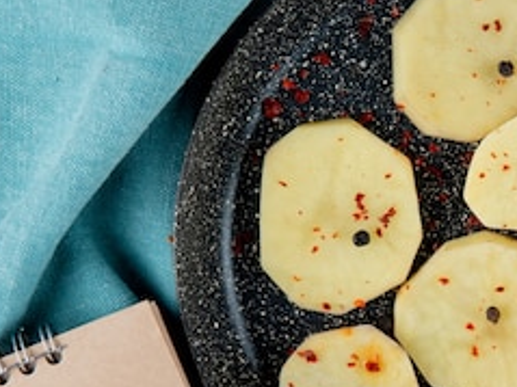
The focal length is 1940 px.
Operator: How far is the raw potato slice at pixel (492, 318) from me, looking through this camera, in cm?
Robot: 61.6 centimeters
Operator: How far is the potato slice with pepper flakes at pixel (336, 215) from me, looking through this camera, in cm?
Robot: 61.3 centimeters
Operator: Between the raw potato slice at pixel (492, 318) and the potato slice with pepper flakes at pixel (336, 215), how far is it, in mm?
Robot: 59 millimeters
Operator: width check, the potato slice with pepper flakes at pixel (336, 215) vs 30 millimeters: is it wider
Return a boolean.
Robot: True
